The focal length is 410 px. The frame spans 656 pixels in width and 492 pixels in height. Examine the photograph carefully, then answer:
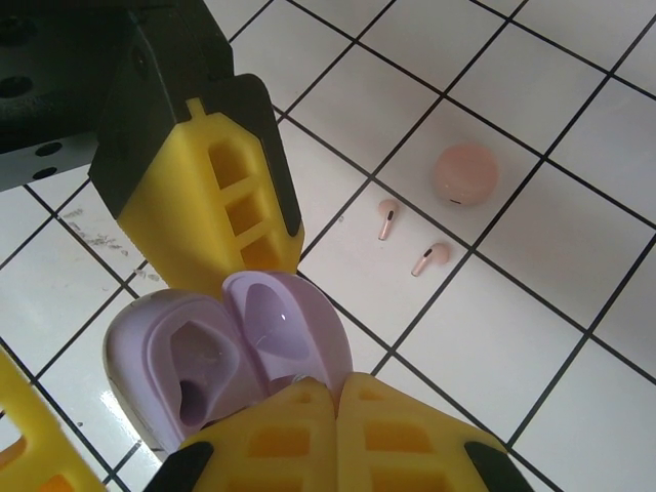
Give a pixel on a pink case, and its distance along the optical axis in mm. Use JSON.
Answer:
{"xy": [466, 172], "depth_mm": 312}

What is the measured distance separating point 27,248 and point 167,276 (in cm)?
32.5

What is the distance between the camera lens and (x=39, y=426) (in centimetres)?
6.3

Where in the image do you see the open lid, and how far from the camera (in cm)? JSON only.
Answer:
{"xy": [277, 328], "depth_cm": 8.6}

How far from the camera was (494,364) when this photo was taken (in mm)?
289

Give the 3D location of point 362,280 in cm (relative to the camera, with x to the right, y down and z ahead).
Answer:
(2.7, 2.3, 31.5)

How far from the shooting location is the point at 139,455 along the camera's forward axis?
29.5 cm

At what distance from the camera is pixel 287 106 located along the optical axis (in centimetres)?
36.5

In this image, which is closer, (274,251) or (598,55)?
(274,251)

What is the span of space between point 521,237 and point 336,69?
0.22m

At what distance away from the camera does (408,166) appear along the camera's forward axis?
33.7 centimetres

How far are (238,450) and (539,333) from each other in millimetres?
286

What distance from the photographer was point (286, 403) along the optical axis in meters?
0.08

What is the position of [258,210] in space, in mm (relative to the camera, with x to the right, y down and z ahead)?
(-16, -9, 95)

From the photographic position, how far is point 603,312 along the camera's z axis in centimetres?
29.2

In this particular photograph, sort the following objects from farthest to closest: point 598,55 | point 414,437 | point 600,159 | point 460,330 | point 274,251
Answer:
point 598,55, point 600,159, point 460,330, point 274,251, point 414,437

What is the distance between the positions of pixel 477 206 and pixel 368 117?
12.1 centimetres

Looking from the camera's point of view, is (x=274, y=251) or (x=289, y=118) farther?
(x=289, y=118)

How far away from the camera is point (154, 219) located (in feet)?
0.34
